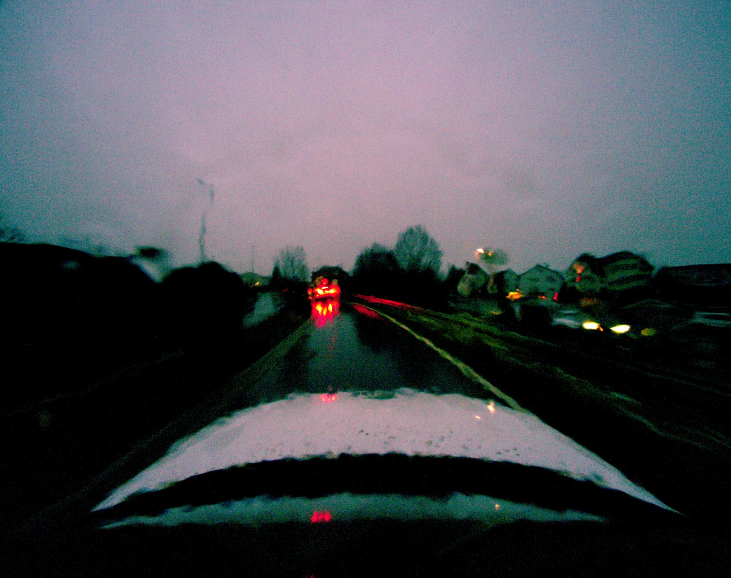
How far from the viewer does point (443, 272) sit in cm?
2318

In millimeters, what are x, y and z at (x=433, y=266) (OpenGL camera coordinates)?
(5196, 1671, -22458)

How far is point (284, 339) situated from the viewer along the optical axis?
768 centimetres

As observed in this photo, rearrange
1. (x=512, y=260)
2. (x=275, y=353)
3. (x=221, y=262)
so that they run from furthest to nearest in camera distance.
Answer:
(x=512, y=260) → (x=275, y=353) → (x=221, y=262)

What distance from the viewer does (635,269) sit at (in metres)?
72.1

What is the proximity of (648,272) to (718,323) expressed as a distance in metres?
73.2

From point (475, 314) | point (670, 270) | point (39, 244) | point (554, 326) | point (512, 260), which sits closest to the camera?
point (512, 260)

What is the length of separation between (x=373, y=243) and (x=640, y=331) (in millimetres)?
26455

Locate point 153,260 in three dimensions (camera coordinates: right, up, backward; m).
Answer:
(-12.39, 1.52, -15.61)

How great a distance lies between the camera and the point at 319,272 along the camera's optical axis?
6154 cm

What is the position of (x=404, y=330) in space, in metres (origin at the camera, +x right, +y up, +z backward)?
(1.27, -1.59, -10.19)

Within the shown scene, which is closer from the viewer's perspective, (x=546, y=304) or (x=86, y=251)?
(x=86, y=251)

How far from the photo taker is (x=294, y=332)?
8.67 metres

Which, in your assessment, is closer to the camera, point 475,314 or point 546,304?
point 546,304

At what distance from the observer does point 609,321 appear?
18.2 metres

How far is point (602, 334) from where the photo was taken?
16.7 m

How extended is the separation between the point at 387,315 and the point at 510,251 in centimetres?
845

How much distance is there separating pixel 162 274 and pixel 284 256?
329 inches

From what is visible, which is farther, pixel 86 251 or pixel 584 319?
pixel 584 319

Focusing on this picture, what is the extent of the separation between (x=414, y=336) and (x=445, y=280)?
34922 millimetres

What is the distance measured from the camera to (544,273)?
75.9 metres

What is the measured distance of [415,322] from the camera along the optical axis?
1186 cm

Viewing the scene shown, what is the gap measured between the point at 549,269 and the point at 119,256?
8723 cm
